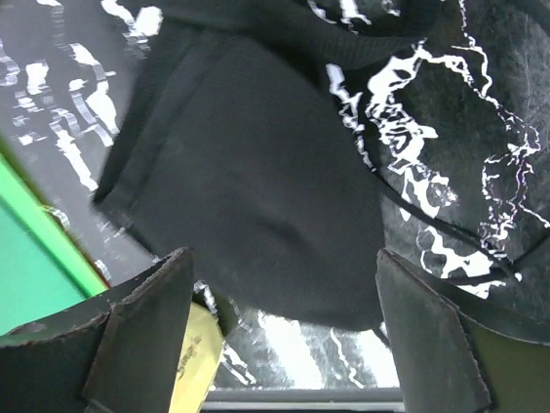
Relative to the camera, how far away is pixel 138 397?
0.096 m

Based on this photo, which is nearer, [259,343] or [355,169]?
[355,169]

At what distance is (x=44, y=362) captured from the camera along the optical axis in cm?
6.0

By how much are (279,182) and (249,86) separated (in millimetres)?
47

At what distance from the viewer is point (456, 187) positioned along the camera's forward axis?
0.192 m

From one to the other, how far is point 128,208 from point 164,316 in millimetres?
111

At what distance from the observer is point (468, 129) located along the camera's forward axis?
17.7cm

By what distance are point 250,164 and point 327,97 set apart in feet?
0.166

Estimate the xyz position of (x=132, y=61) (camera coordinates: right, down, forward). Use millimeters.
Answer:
(-81, -82, 219)

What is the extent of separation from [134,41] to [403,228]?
7.18 inches

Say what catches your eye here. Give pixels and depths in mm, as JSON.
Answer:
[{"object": "bra", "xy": [255, 185], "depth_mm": 192}]

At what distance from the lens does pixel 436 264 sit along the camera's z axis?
0.216 meters

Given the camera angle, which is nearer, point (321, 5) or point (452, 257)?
point (321, 5)

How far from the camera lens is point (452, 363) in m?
0.079

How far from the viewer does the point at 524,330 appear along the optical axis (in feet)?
0.224

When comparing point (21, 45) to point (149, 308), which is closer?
point (149, 308)

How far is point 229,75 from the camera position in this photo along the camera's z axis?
17.9 cm

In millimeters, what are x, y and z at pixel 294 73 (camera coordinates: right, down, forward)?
(9, -62, 178)
